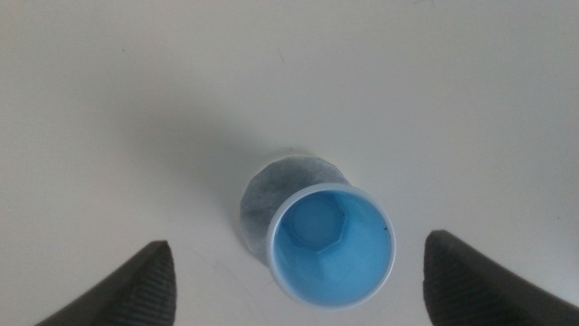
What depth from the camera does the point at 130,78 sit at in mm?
280

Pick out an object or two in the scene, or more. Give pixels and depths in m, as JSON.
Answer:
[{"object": "cup mat", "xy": [270, 185], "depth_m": 0.289}]

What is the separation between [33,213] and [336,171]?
0.210 metres

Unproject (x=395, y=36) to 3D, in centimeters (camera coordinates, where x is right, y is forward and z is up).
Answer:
(7.9, 30.6, 9.4)

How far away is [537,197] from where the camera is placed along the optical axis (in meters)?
0.316

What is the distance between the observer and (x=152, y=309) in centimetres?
10.2

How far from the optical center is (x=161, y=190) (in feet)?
0.941

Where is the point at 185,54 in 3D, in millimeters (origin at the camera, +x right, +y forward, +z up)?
(-71, 282, 74)

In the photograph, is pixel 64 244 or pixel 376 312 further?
pixel 376 312

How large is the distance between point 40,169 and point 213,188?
0.380 ft

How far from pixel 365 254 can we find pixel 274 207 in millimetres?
70

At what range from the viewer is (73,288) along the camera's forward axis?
28.5 centimetres

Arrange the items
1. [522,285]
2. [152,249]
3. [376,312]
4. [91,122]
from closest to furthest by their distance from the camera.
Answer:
[522,285], [152,249], [91,122], [376,312]

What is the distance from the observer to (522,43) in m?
0.316

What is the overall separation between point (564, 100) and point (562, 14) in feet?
0.218

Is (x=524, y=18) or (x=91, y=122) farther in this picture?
(x=524, y=18)

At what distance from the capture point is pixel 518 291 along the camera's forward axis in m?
0.084

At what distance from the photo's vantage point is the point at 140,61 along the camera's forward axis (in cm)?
28.0
